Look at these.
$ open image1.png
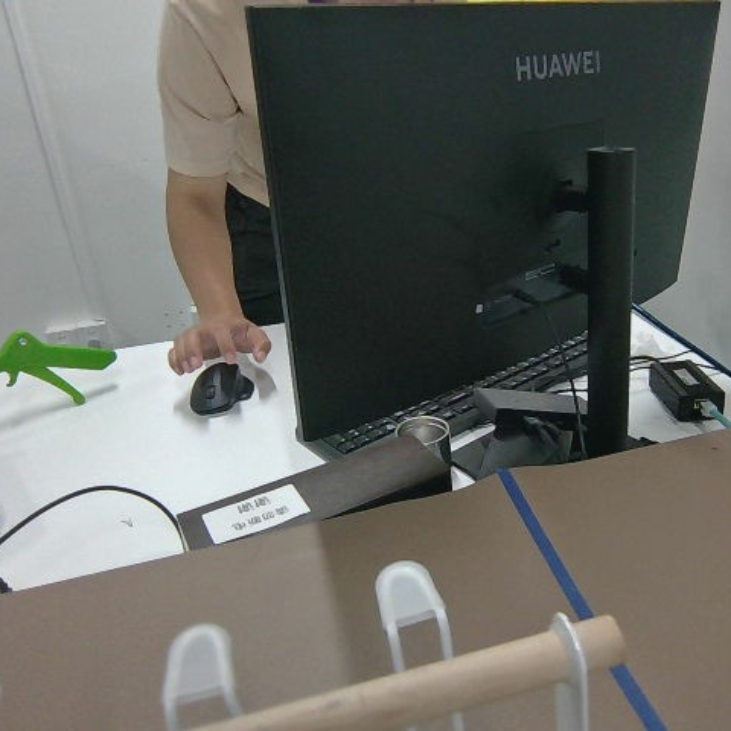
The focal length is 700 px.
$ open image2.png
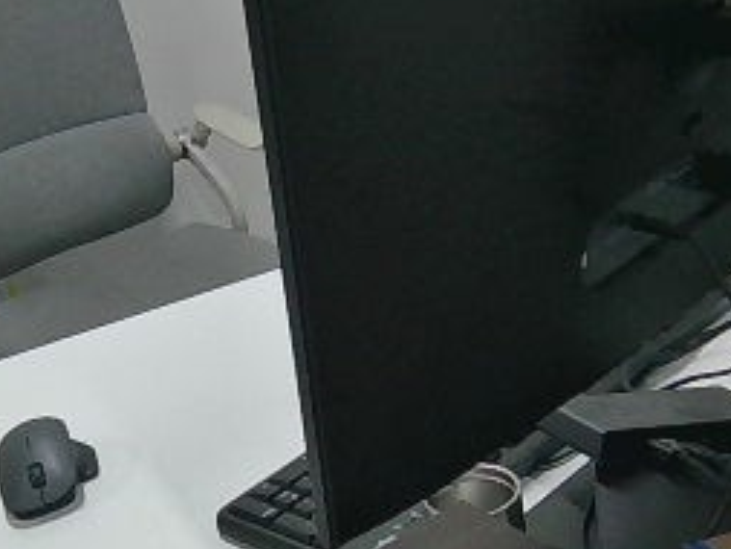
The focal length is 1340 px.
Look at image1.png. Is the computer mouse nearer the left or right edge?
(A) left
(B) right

A

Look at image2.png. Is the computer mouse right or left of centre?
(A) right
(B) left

B

